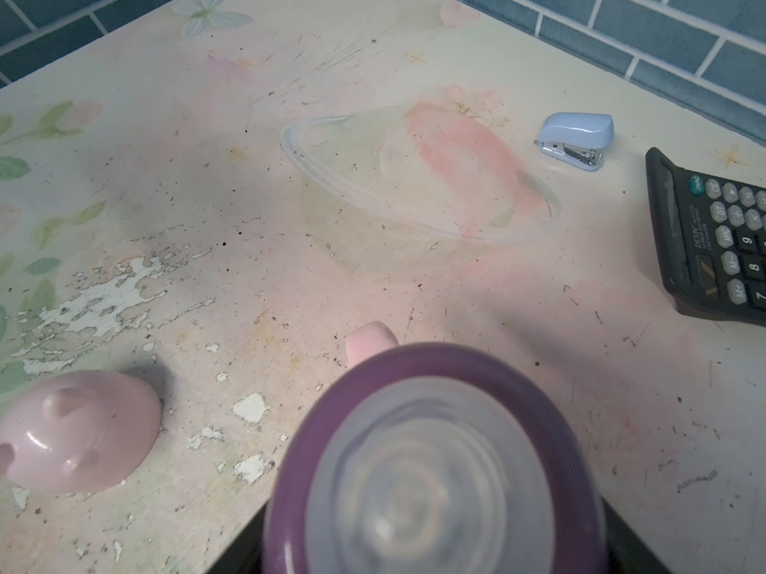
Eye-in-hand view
How far does the small blue stapler extend at its longest? Give it in centimeters. 5.6
Looking at this photo, what's the depth of the small blue stapler? Give it in centimeters. 29.6
